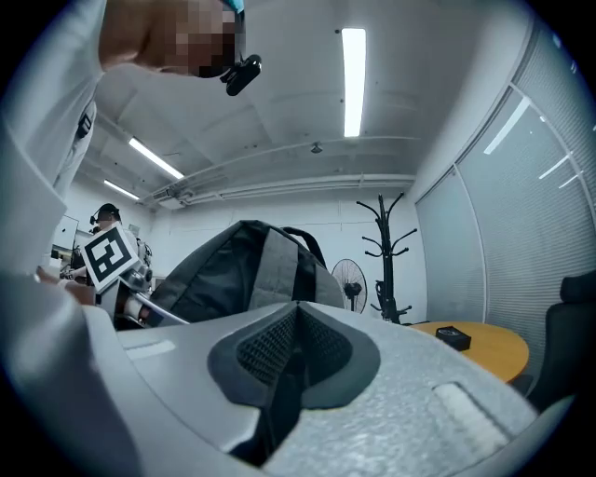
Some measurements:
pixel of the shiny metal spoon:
not in view
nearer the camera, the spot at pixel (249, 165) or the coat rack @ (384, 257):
the coat rack @ (384, 257)
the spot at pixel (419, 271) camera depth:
5.6 ft
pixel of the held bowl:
no held bowl in this image
